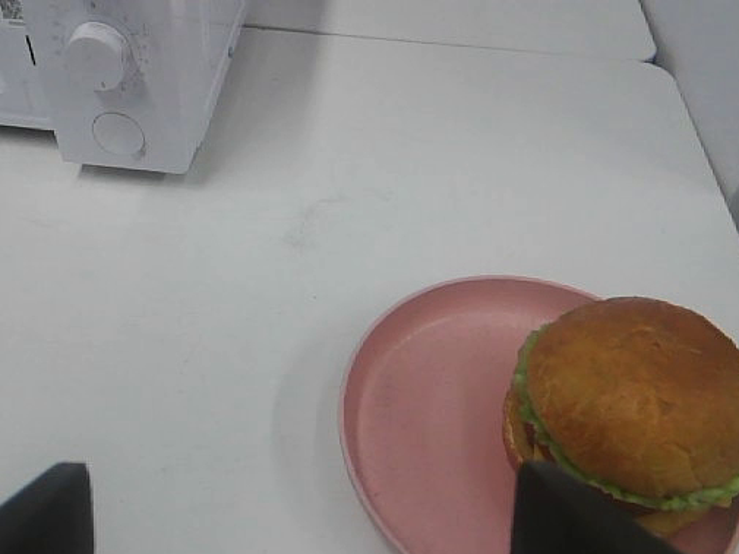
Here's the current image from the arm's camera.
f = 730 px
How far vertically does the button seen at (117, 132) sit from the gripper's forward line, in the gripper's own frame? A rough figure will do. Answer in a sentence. In the gripper's frame, the button seen at (117, 132) sits relative to its pointing line, up or down, at 15 mm up.
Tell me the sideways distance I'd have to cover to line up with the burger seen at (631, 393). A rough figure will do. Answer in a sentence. I need to move sideways to line up with the burger seen at (631, 393), and the move is 141 mm to the right.
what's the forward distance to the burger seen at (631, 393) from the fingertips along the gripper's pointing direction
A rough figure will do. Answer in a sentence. The remaining forward travel before the fingers are even with the burger seen at (631, 393) is 174 mm.
